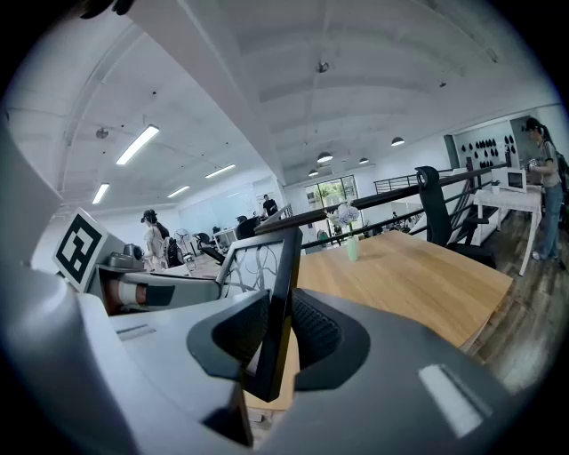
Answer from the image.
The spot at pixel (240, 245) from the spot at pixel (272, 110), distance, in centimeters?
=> Roughly 415.8cm.
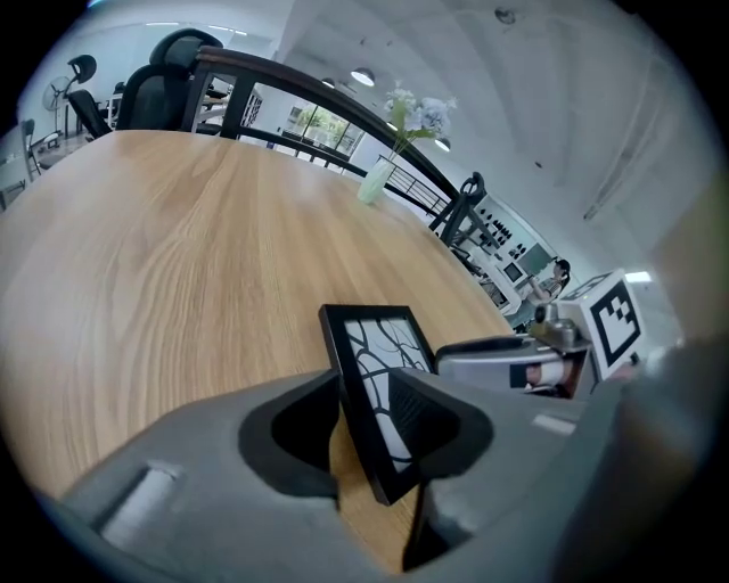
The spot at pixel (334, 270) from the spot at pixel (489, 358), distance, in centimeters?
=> Roughly 17.8cm.
